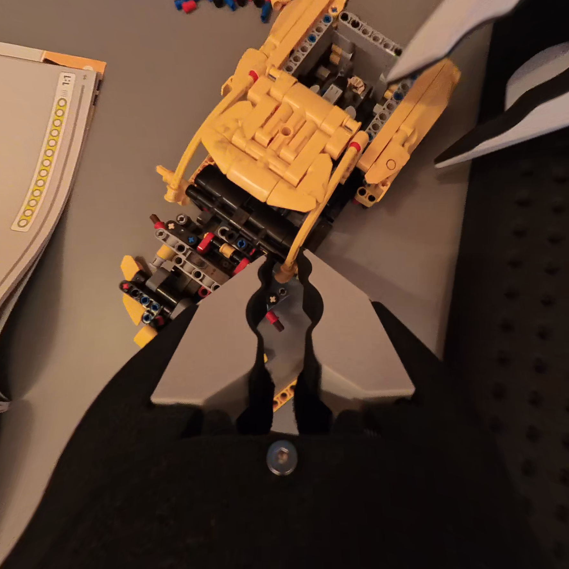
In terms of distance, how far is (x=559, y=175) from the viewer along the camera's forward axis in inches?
6.81

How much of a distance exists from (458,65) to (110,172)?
0.935 feet

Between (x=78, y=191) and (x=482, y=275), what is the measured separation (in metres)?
0.298

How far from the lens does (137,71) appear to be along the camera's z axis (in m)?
0.200

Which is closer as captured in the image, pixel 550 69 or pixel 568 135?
pixel 550 69

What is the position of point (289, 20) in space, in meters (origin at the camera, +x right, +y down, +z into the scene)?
(0.003, -0.154, 0.145)

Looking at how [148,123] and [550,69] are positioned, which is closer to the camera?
[550,69]

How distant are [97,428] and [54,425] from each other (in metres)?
0.184

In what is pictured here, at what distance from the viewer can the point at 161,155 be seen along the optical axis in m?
0.196

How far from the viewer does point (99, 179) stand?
0.195m

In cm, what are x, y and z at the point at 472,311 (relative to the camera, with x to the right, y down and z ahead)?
(12.8, 1.8, 17.5)

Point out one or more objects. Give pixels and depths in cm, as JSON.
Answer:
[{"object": "yellow lego car model", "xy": [280, 142], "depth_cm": 12.7}, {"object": "open instruction booklet", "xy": [30, 169], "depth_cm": 19.4}]

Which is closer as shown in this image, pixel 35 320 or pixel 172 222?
pixel 172 222

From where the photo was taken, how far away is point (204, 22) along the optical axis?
0.201 m

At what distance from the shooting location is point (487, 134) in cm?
14.0

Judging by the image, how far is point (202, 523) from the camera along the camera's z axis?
0.141ft

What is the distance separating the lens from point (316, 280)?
4.25 inches

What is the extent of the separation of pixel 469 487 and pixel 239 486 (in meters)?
0.043
